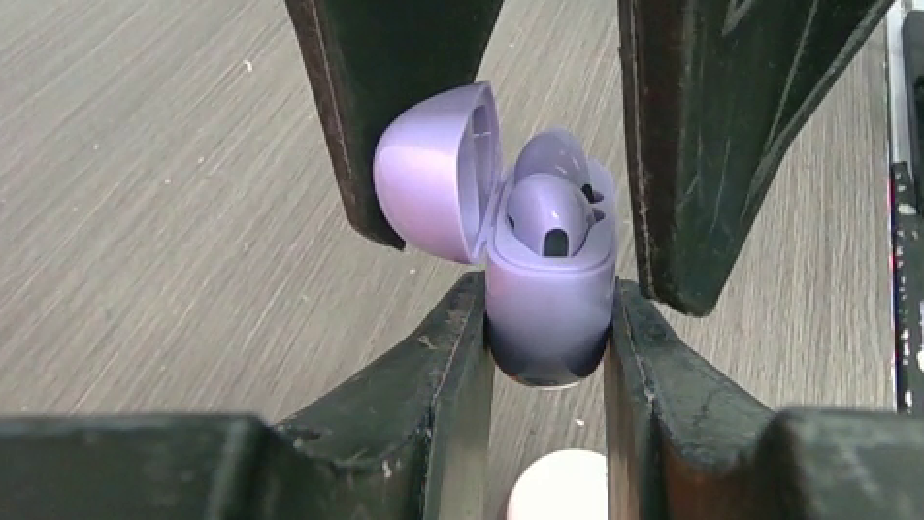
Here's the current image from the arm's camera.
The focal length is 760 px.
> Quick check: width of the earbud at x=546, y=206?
1.3 cm
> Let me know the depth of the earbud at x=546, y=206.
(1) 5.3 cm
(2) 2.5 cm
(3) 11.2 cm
3
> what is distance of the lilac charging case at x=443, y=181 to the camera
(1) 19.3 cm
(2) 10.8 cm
2
